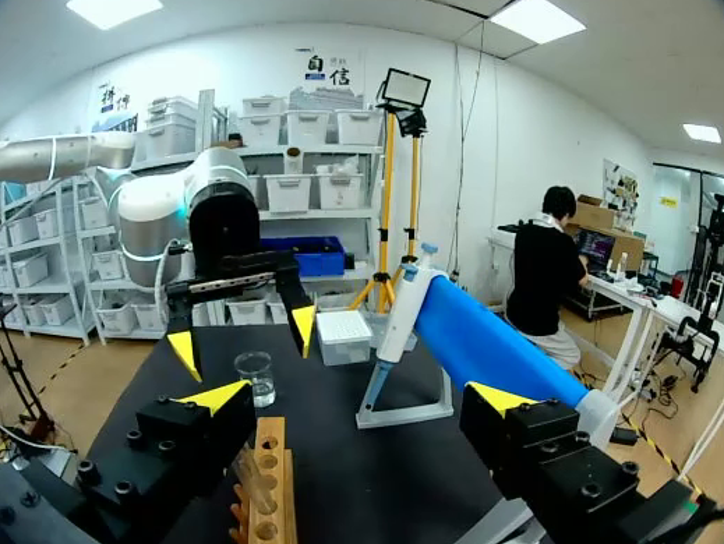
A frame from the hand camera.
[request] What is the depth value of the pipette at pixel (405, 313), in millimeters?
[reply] About 321 mm from the camera.
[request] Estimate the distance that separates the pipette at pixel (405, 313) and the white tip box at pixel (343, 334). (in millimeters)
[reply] I get 305 mm.
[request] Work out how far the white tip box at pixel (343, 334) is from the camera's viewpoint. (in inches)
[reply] It's roughly 23.7 in from the lens.
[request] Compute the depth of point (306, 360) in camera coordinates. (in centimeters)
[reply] That's 61.0 cm.
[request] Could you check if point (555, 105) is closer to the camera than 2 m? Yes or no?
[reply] No.
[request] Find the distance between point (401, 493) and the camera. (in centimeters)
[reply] Roughly 30.2 cm from the viewpoint.
